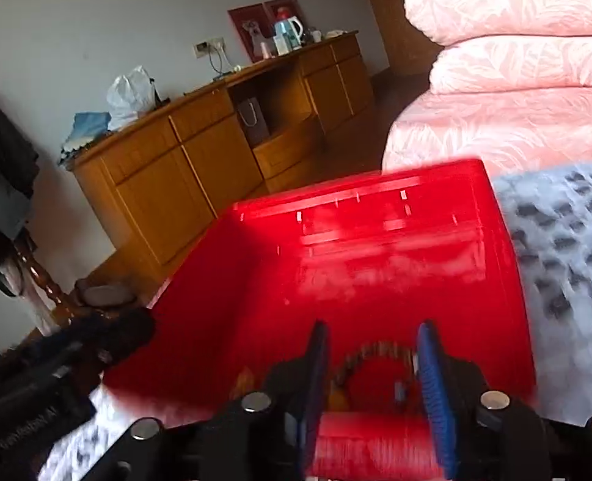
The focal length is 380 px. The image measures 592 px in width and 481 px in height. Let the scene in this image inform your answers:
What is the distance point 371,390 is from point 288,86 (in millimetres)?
2345

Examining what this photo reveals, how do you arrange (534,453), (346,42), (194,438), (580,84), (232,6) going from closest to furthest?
(534,453)
(194,438)
(580,84)
(232,6)
(346,42)

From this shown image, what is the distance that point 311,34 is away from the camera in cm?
237.0

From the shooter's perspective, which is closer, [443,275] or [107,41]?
[443,275]

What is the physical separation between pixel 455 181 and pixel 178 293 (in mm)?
245

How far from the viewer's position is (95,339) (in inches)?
5.61

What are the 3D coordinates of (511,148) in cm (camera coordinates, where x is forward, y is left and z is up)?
(61.2, -40.3, 17.8)

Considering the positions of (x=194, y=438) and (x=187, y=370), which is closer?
(x=194, y=438)

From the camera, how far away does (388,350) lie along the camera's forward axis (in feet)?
0.765

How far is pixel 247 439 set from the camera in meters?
0.069

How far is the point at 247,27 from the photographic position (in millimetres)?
2418

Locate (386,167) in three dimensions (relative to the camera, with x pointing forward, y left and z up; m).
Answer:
(0.821, -0.202, 0.165)

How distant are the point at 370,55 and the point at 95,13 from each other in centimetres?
284.8

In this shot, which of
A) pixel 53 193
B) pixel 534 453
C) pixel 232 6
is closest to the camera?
pixel 534 453

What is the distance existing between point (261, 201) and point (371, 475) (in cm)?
26.7

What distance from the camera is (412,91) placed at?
2973 millimetres

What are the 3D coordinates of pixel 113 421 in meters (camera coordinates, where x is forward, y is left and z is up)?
(0.275, 0.169, -0.155)

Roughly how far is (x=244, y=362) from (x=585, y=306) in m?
0.253

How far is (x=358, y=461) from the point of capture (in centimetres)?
14.5

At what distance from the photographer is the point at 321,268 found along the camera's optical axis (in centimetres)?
35.0

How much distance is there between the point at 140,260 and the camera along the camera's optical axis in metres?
1.708

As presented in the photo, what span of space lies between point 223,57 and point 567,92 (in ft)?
7.222
